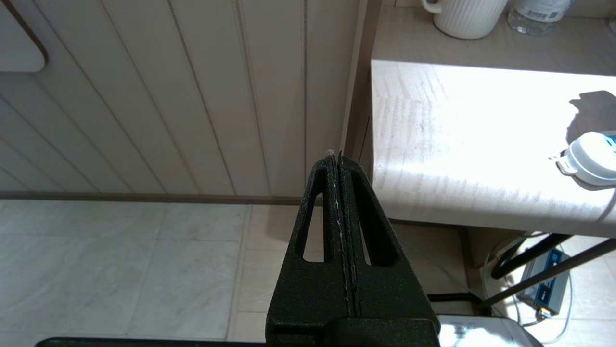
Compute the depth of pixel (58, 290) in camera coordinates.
I'd estimate 0.856 m.
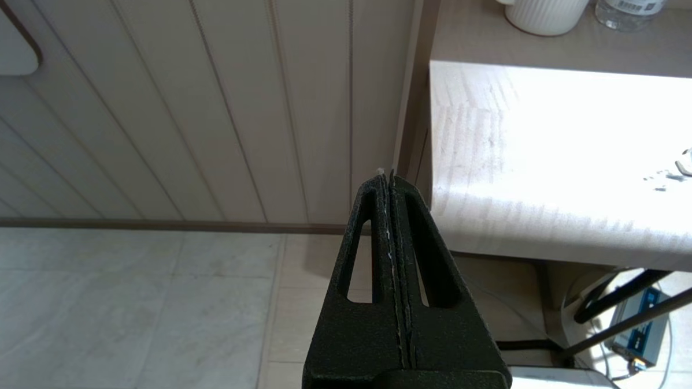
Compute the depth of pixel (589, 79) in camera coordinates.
I'd estimate 0.373 m.
